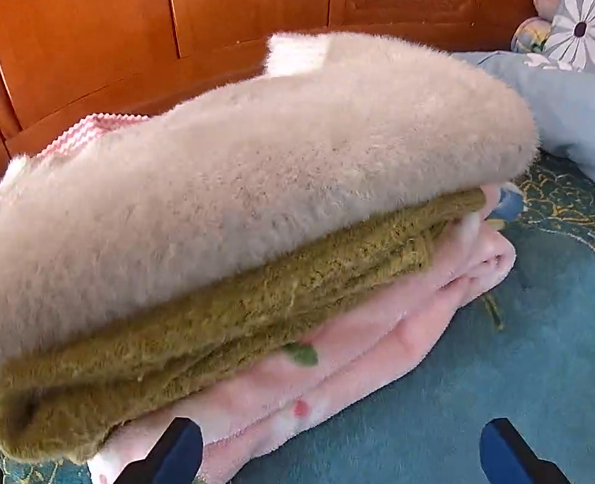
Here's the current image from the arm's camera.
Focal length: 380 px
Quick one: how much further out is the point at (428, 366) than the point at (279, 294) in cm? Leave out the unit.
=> 6.4
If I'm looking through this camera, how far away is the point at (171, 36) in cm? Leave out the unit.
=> 49.6
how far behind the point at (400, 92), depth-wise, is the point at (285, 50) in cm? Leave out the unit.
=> 13.6
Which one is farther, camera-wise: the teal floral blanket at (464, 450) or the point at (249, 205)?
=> teal floral blanket at (464, 450)
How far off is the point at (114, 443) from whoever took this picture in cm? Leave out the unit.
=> 13.1
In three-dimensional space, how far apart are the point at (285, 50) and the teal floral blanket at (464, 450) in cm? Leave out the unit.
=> 31.1
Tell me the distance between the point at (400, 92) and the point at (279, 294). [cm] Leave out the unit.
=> 9.9
